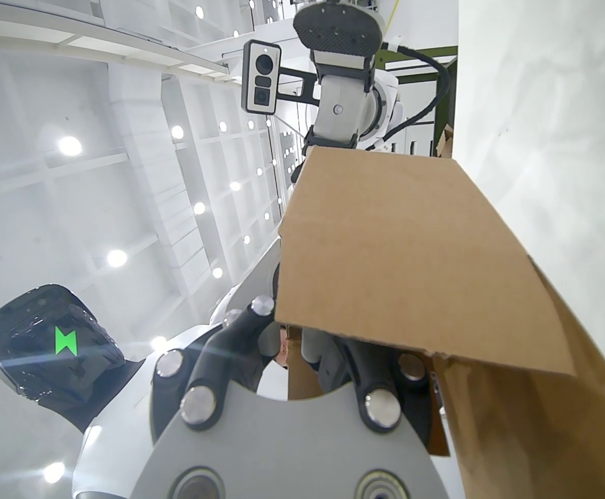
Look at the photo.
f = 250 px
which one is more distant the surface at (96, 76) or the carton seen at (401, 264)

the surface at (96, 76)

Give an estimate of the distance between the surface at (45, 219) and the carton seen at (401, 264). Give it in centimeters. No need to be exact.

about 449 cm

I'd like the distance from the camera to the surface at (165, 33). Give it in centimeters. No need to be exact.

about 350 cm

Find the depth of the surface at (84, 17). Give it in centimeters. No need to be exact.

about 278 cm

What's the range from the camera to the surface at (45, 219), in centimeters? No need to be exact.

about 299 cm

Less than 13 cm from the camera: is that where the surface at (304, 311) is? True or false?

true

